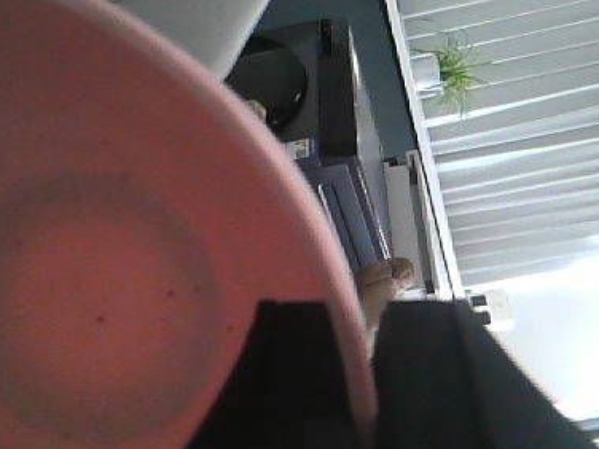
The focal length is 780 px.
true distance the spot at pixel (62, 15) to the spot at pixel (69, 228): 0.06m
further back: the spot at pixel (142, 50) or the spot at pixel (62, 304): The spot at pixel (62, 304)
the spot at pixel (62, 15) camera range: 0.12m
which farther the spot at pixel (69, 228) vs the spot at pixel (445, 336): The spot at pixel (69, 228)
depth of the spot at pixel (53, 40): 0.13m
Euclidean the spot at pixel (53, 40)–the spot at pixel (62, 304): 0.06m
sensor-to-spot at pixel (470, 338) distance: 0.11m
